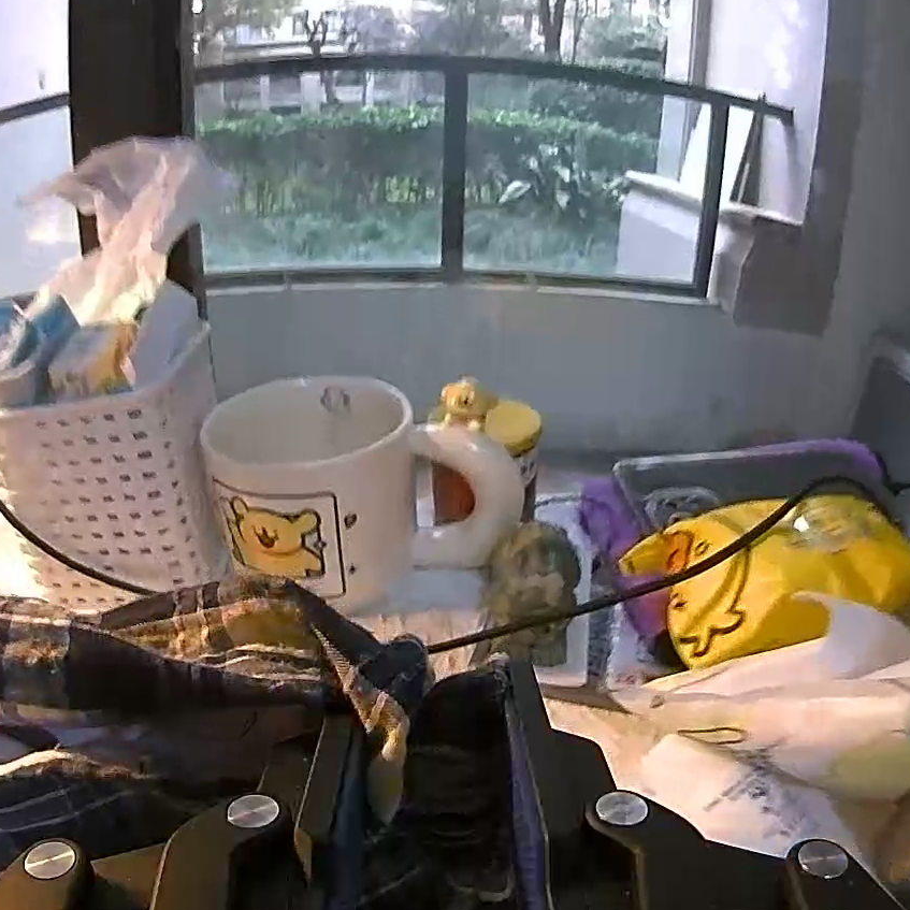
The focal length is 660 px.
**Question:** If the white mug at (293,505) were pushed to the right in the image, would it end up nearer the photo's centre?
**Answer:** yes

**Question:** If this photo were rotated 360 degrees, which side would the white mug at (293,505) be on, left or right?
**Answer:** left

